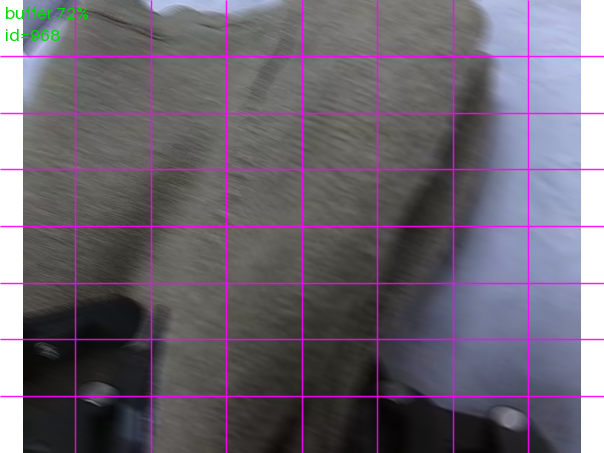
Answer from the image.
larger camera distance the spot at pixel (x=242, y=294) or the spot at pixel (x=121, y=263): The spot at pixel (x=121, y=263)
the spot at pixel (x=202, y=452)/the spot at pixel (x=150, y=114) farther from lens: The spot at pixel (x=150, y=114)
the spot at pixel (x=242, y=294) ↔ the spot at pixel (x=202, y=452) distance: 33 millimetres
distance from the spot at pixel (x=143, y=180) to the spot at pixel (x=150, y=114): 30 millimetres
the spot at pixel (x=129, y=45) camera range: 153 millimetres
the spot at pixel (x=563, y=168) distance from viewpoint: 121 millimetres
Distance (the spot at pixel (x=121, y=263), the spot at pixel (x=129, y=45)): 99 millimetres
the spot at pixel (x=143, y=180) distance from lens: 136 millimetres
